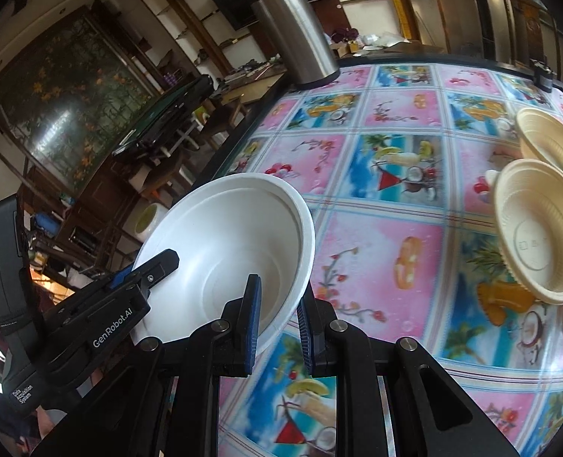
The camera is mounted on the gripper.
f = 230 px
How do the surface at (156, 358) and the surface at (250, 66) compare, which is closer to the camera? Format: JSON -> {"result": "surface at (156, 358)"}
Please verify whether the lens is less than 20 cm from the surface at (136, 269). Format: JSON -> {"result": true}
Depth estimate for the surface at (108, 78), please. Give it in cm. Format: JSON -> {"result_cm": 188.5}
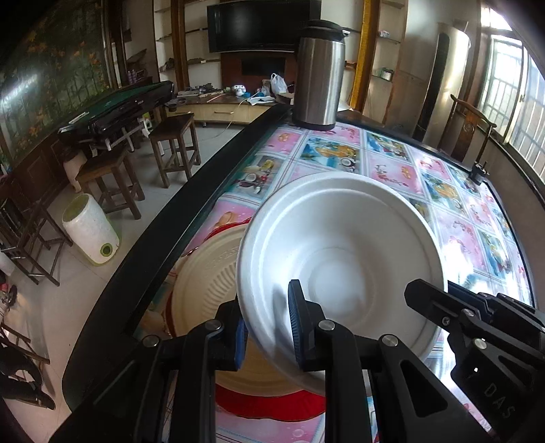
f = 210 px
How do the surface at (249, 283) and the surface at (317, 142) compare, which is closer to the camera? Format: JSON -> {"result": "surface at (249, 283)"}
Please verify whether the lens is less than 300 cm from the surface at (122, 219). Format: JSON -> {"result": true}
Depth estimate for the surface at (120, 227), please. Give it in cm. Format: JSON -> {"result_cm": 120.4}
